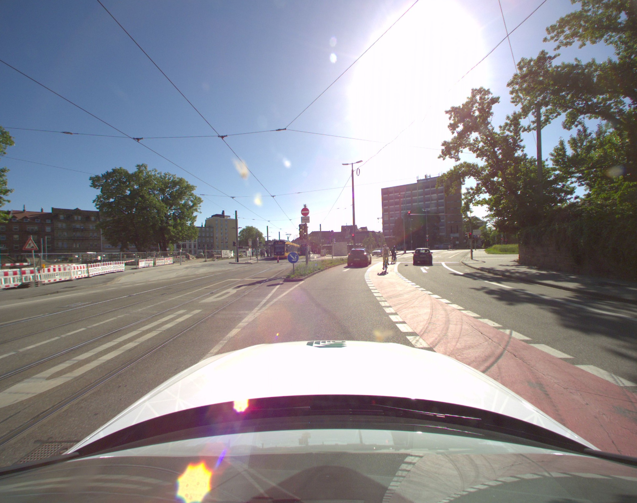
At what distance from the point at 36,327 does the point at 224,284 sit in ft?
20.8

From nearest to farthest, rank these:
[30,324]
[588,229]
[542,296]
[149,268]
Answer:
1. [30,324]
2. [542,296]
3. [588,229]
4. [149,268]

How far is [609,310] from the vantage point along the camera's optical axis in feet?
19.0

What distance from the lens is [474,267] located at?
58.8 ft

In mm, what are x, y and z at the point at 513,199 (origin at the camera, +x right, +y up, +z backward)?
(15627, 4124, -19606)

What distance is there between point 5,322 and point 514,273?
19.0 metres

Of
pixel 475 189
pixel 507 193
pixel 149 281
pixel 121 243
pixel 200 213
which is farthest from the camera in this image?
pixel 200 213

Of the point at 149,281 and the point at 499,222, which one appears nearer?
the point at 149,281

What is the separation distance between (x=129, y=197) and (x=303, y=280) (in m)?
56.8

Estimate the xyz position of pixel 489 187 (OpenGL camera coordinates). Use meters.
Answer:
(14.07, 5.26, -20.14)

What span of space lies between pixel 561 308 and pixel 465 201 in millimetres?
19406

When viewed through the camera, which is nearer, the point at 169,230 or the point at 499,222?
the point at 499,222

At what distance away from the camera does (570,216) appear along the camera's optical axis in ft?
42.8

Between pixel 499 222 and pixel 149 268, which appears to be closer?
pixel 499 222

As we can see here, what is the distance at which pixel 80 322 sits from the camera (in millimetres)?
5401

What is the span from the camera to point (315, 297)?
7831 millimetres

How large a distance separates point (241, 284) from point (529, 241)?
751 inches

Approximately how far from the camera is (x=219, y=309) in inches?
255

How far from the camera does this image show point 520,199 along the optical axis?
20.0 metres

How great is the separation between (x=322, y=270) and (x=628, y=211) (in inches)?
558

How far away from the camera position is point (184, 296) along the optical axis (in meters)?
8.35

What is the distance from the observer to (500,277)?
12.5 metres

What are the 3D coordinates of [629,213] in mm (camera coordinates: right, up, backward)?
(11493, 1356, -8952)
